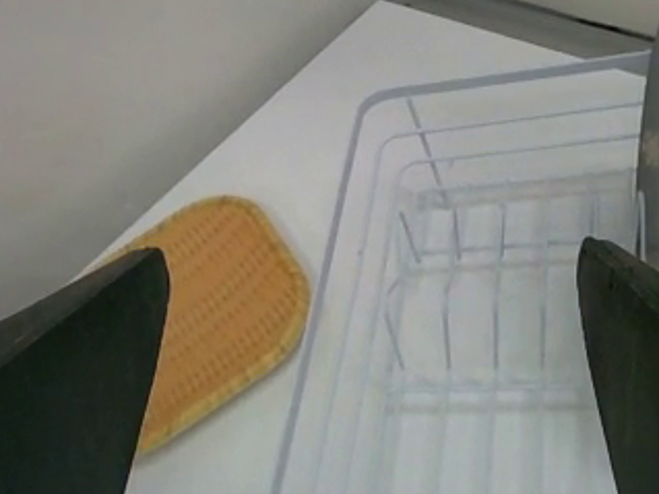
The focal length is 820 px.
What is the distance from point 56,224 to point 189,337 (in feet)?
0.700

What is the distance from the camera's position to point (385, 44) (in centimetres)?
79.6

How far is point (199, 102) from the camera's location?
31.71 inches

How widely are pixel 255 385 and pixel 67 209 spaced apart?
0.284 m

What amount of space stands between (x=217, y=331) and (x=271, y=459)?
0.114 meters

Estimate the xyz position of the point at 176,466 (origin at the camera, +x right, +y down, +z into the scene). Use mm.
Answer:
(-103, 148, 586)

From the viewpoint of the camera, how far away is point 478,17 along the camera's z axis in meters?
0.770

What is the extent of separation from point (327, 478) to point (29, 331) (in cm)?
45.5

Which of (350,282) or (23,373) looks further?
(350,282)

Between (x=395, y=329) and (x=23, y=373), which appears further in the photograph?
(x=395, y=329)

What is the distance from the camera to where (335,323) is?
2.002 feet

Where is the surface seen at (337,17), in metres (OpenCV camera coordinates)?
(0.009, -0.247, 0.862)

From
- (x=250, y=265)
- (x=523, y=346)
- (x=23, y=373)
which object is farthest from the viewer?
(x=250, y=265)

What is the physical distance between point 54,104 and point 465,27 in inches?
15.02

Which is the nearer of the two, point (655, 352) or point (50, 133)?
point (655, 352)

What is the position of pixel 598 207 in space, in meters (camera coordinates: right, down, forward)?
(0.196, -0.028, 0.585)

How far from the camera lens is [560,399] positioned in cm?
51.0

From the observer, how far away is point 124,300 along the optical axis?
0.432 feet

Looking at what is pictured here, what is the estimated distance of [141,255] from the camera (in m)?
0.145

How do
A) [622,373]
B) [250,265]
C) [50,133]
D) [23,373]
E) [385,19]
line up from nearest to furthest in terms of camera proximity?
[23,373] → [622,373] → [250,265] → [50,133] → [385,19]

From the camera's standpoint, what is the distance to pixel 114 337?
0.127m

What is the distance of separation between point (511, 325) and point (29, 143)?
17.27 inches

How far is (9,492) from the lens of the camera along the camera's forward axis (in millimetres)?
96
